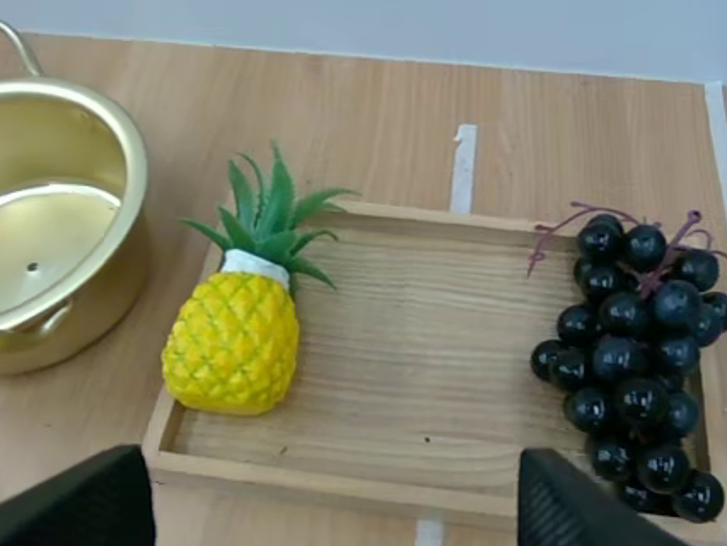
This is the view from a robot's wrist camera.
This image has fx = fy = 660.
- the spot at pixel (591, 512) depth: 3.3 in
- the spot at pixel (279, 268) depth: 12.4 in
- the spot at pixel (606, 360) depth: 10.7 in
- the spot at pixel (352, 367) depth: 13.1 in
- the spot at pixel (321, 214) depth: 14.6 in
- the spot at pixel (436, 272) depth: 14.2 in
